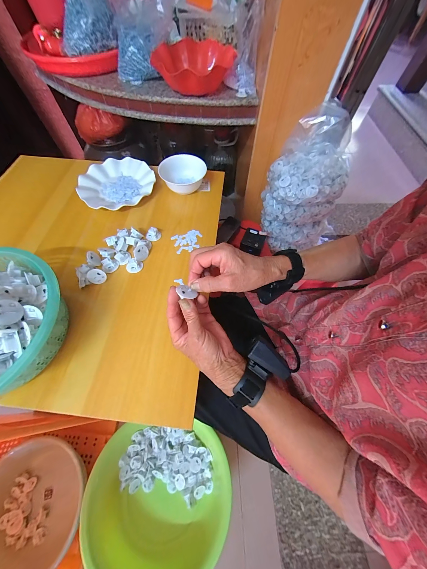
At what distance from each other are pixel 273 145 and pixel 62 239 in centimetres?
68.1

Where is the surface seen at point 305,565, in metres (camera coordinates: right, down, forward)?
(0.260, 0.797, 0.584)

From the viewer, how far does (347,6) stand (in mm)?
420

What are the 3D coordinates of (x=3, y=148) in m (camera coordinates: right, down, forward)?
(-1.070, -0.694, 1.047)

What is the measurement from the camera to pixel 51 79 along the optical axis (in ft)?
2.312

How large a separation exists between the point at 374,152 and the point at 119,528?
257.2cm

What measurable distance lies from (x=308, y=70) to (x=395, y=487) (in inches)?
31.04

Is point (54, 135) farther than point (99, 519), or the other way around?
point (54, 135)

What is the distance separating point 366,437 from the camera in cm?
20.1

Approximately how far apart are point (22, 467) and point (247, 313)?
0.841 meters

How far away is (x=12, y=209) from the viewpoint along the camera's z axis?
1.741 feet

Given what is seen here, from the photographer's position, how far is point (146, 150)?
1.019 m

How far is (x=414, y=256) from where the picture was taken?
23.5 centimetres

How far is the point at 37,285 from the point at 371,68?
0.883 m

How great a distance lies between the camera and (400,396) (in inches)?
7.11

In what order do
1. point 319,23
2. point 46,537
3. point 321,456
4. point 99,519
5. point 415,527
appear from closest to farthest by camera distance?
point 415,527
point 321,456
point 319,23
point 99,519
point 46,537

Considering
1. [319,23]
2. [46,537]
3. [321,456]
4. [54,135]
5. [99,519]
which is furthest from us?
[54,135]

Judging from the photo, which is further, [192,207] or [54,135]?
[54,135]

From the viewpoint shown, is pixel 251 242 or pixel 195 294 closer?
pixel 195 294

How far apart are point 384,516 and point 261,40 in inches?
35.95

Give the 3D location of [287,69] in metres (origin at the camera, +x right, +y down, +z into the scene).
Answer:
(0.178, -0.518, 0.496)

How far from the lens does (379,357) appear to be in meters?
0.209

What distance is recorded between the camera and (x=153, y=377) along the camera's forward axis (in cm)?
32.9
